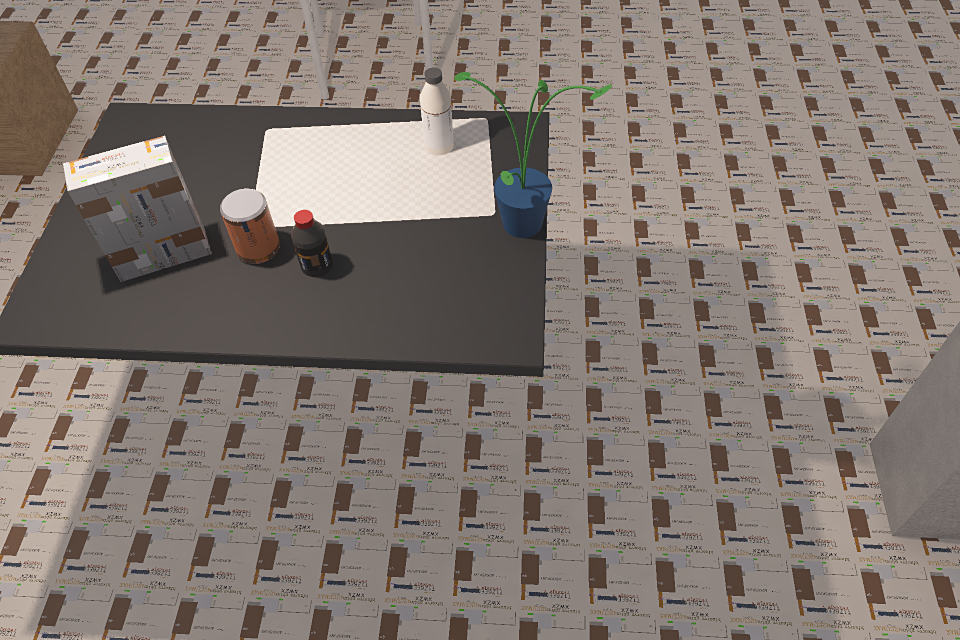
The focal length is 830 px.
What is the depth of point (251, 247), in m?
1.351
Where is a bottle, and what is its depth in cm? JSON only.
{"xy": [311, 245], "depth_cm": 130.8}
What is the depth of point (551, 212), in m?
2.577
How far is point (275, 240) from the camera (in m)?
1.380
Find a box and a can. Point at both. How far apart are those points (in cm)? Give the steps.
Box: pixel (137, 208), depth ≈ 127.6 cm
Can: pixel (250, 225), depth ≈ 131.3 cm
Offset in the image plane ≈ 16.6 cm
Depth offset = 131.3 - 127.6 = 3.7 cm
Straight-line distance = √(offset in the image plane² + depth offset²) = √(16.6² + 3.7²) = 17.0 cm
